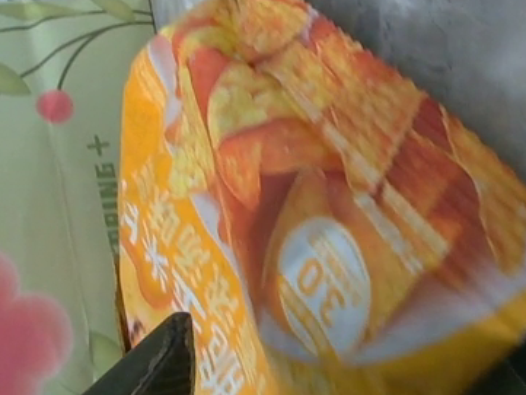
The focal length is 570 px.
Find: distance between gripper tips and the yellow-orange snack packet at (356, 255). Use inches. 0.9 inches.
